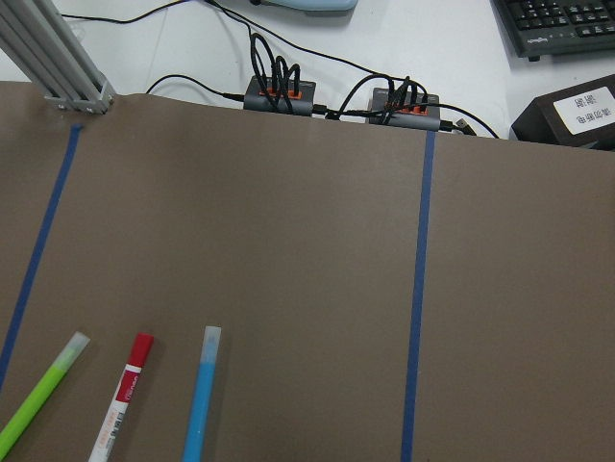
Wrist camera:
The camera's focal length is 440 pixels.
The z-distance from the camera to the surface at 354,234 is 47 cm.
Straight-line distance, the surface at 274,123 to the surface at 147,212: 17 cm.
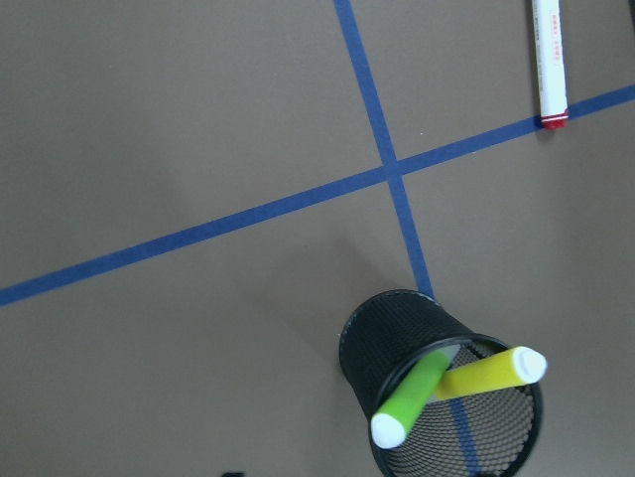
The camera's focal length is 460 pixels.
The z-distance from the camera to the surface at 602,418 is 35 cm.
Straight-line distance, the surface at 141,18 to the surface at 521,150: 25 cm.
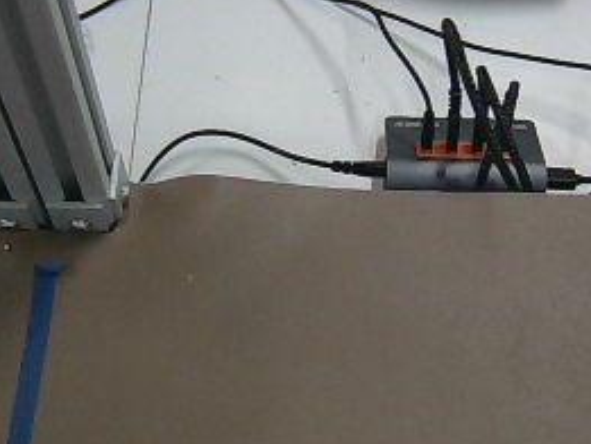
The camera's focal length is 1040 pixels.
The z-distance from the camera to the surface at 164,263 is 49 cm.
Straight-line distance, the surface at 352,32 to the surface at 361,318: 28 cm.
